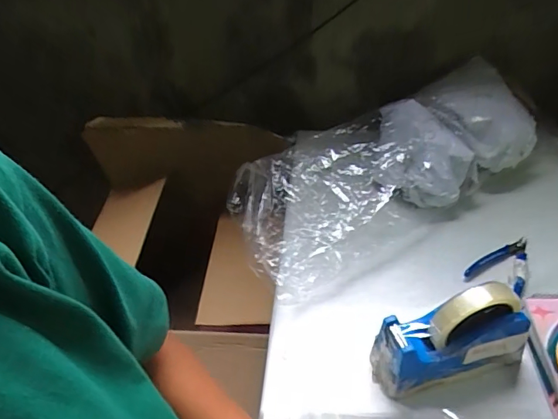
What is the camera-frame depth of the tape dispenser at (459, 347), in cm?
47.4
